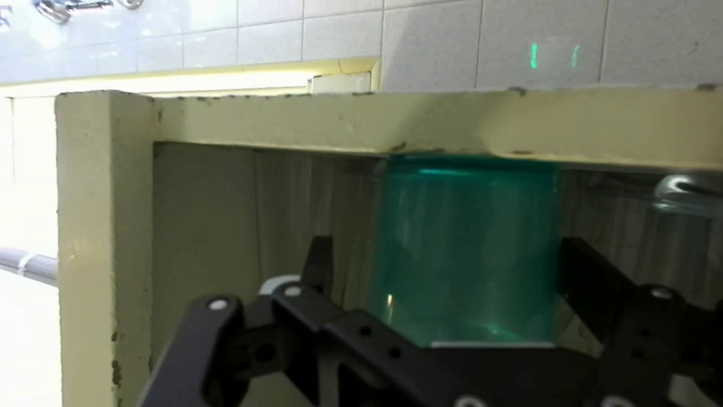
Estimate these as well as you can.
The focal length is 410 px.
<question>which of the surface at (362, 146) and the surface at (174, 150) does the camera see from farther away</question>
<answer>the surface at (174, 150)</answer>
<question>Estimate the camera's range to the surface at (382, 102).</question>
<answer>14.7 centimeters</answer>
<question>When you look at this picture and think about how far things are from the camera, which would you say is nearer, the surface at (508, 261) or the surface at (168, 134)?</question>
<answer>the surface at (508, 261)</answer>
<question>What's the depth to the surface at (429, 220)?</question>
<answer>15.5 centimeters</answer>
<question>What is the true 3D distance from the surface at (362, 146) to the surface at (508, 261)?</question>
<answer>6.7 centimeters</answer>
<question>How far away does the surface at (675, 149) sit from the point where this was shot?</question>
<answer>11.0 centimeters</answer>
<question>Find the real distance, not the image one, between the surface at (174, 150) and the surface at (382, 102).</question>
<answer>13.0 centimeters</answer>
